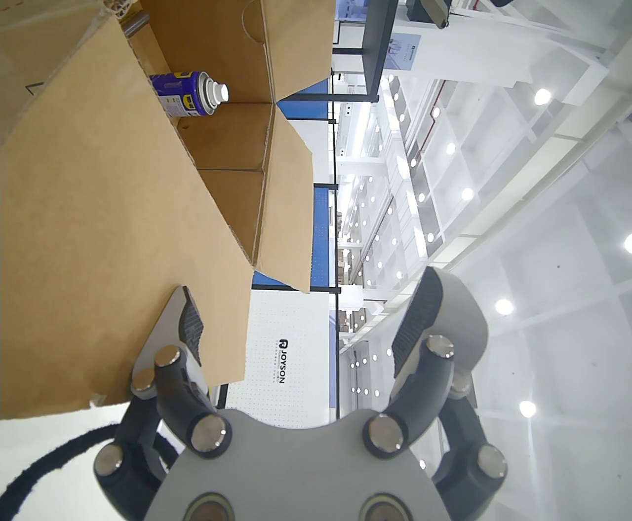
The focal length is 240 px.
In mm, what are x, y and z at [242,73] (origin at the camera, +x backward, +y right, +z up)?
(-351, -96, 295)

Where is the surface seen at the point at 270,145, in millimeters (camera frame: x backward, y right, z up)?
(-363, -54, 181)

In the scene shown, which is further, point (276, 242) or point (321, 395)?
point (321, 395)

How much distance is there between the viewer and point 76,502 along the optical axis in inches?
8.19

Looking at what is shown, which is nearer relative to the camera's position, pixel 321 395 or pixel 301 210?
pixel 301 210

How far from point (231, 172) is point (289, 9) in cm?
23.7

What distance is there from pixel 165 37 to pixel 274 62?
153 millimetres

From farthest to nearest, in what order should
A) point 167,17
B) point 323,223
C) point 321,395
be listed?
point 323,223
point 321,395
point 167,17

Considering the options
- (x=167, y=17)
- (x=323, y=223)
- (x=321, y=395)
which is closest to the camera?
(x=167, y=17)

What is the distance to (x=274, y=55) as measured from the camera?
334mm

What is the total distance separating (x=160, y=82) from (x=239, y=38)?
139 millimetres

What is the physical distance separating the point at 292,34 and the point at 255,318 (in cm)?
226.0

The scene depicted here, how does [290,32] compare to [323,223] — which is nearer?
[290,32]

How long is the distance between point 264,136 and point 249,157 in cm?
4.9

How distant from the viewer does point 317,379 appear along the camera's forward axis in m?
2.104

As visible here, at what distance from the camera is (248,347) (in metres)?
2.227

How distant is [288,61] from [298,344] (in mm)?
2172

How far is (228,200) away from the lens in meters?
0.324

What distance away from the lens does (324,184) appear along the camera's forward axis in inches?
120.23

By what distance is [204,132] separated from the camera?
37.0cm

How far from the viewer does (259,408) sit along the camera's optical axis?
2011 mm

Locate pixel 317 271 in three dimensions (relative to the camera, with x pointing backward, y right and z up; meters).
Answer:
(-2.546, 0.130, -0.106)

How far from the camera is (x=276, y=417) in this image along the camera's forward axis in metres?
1.979
